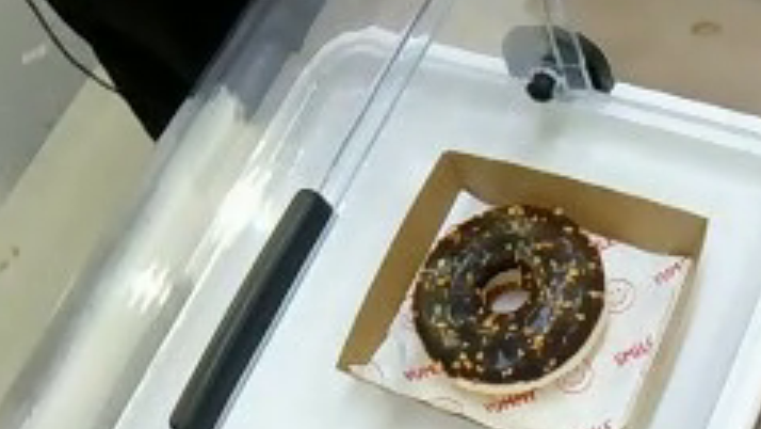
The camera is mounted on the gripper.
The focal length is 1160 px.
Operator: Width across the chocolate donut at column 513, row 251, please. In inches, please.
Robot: Approx. 3.5 in.
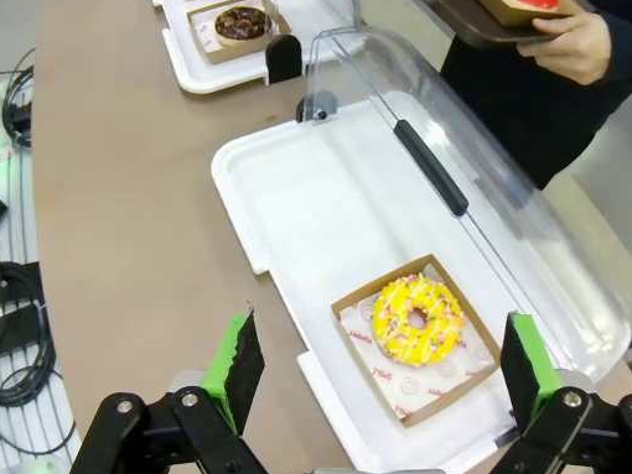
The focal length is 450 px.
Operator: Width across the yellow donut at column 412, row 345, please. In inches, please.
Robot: Approx. 3.6 in.
